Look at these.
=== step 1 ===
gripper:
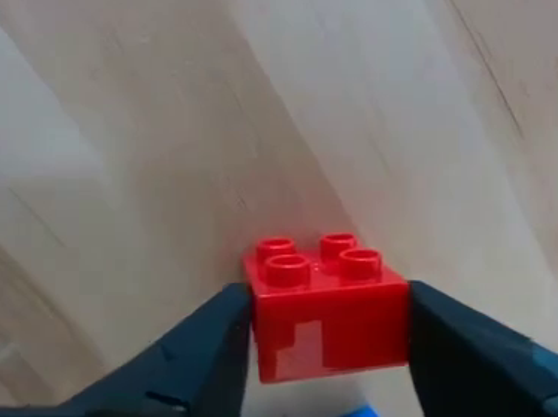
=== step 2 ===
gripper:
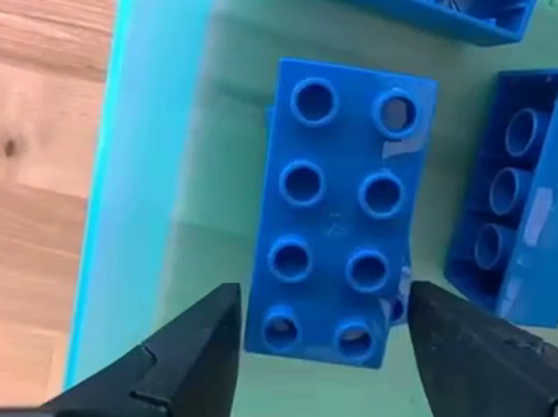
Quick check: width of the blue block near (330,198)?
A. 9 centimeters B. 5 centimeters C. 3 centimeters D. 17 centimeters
C
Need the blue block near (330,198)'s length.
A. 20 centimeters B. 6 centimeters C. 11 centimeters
B
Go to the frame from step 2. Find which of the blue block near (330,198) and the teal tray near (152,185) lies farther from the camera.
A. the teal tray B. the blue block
A
